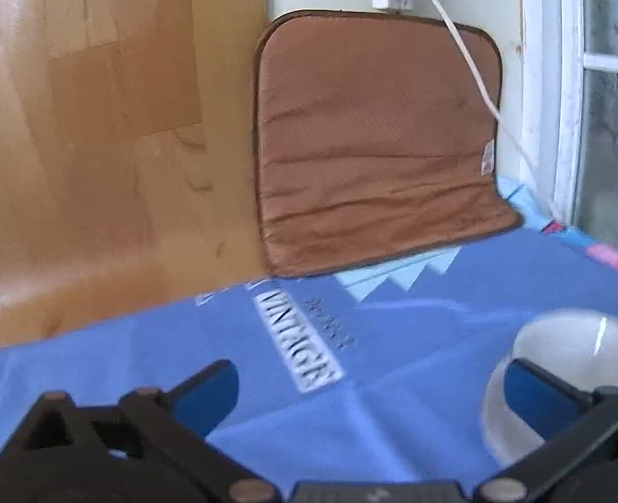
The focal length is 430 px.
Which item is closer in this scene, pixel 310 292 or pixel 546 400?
pixel 546 400

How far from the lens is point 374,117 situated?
20.51 inches

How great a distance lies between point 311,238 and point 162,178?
0.202m

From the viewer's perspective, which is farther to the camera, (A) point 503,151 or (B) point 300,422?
(A) point 503,151

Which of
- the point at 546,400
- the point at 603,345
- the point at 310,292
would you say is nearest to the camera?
the point at 546,400

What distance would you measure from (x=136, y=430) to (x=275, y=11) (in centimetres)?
49.4

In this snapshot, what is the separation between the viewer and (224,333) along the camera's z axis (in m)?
0.405

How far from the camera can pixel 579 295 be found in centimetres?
36.0

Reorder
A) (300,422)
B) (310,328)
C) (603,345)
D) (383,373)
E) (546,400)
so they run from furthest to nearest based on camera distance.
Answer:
1. (310,328)
2. (383,373)
3. (300,422)
4. (603,345)
5. (546,400)

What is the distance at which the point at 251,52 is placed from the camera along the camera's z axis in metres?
0.461

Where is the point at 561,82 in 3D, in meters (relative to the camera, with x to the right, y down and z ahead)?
(0.392, -0.278, 0.555)

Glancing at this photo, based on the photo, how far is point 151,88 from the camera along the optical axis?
446mm

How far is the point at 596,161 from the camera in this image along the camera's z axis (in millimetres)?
552

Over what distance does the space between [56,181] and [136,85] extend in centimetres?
14.8

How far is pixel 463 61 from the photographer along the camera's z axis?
0.526 metres

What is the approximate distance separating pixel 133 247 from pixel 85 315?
0.105 metres

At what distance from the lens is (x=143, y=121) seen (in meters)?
0.459

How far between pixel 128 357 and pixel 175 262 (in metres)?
0.164

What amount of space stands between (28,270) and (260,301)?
1.050 ft

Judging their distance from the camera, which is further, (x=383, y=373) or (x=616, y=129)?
(x=616, y=129)

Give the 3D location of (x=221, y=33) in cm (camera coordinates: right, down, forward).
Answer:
(-10.9, -25.0, 44.2)

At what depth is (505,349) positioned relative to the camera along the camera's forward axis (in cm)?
31.0

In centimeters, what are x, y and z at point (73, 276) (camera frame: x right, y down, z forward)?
(-30.6, 2.9, 48.8)
